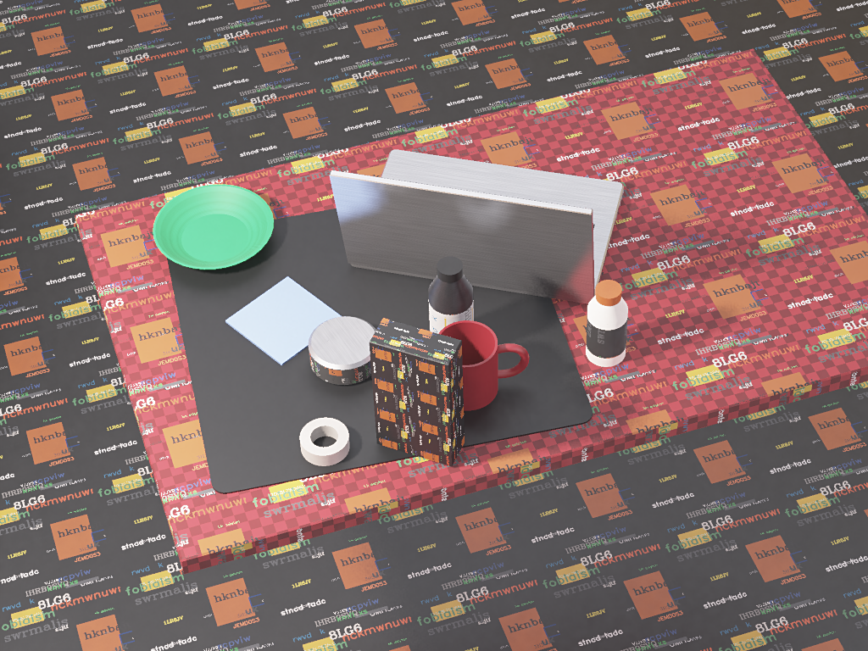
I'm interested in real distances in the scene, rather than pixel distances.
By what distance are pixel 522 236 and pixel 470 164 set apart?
0.920 feet

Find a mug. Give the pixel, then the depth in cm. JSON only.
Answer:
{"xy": [482, 361], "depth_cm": 235.4}

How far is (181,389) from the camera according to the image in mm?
2444

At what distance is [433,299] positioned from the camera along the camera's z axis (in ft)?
7.852

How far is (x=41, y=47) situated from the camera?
402.1cm

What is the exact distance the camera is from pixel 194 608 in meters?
3.119

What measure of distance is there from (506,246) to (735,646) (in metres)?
0.901

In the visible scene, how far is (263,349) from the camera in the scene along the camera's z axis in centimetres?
247.5

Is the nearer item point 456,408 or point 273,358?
point 456,408

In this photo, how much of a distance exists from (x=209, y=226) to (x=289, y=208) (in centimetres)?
10.6

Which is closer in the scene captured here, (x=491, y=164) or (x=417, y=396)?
(x=417, y=396)

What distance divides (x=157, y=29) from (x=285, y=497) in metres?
1.920

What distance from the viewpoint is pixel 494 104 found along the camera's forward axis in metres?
3.869

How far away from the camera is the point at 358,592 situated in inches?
123.20

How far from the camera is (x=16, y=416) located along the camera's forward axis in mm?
3386

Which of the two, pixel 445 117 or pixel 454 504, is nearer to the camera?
pixel 454 504

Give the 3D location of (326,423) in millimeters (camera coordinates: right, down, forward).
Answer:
(-123, 112, 2374)

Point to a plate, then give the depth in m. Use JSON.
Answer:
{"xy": [213, 226], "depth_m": 2.618}

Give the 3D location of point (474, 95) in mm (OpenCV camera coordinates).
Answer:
(76, -432, 3888)
